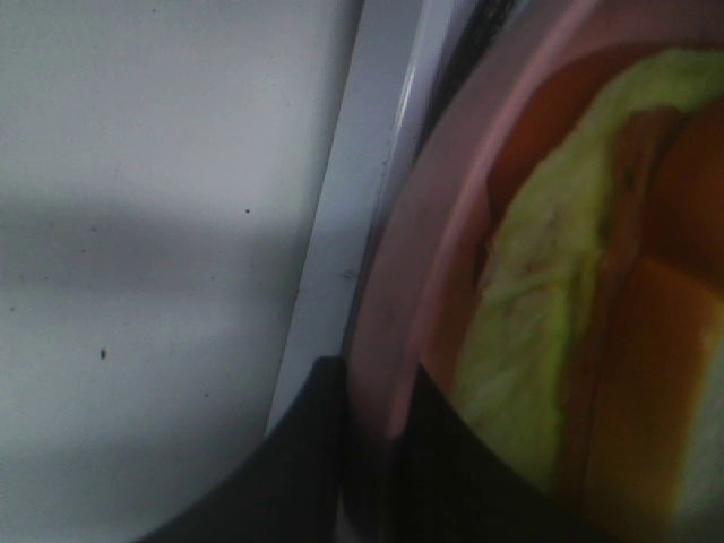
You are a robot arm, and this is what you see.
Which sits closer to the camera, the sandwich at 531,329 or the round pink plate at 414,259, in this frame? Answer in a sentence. When the sandwich at 531,329 and the round pink plate at 414,259 are compared by distance to the camera, the closer is the round pink plate.
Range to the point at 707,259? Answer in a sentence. The point at 707,259 lies at roughly 11.0 centimetres from the camera.
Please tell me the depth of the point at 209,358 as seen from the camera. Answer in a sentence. The range from the camera to the point at 209,358 is 16.8 centimetres.
